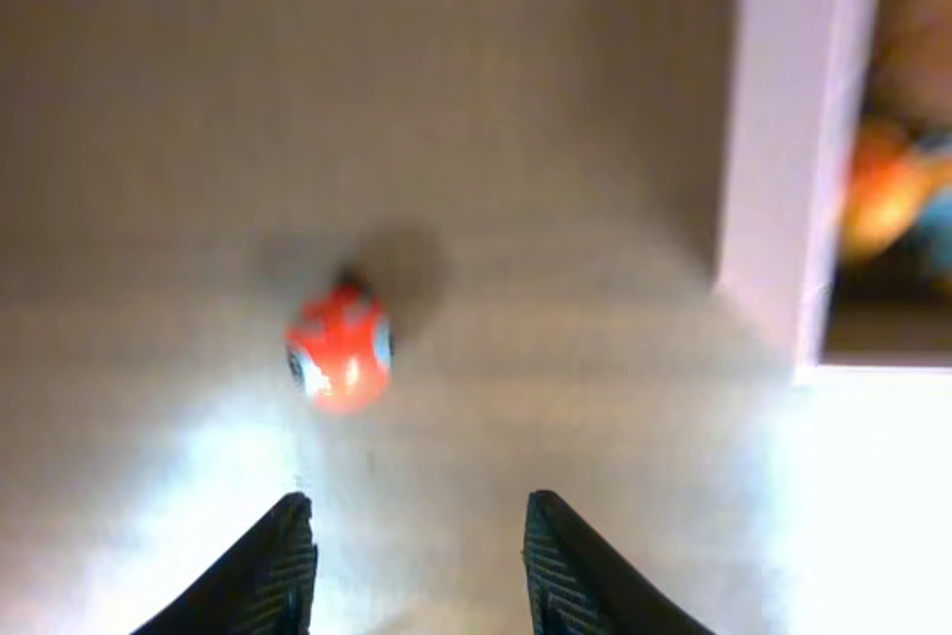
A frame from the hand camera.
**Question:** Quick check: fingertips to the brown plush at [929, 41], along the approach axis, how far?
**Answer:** Approx. 143 millimeters.

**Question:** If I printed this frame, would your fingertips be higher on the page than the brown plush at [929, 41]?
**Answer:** No.

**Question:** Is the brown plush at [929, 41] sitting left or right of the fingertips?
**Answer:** Right.

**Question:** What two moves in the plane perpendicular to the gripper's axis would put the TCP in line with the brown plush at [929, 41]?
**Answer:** 171 millimeters to the right and 72 millimeters up.

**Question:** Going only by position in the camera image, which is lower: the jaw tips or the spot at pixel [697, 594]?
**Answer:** The spot at pixel [697, 594].

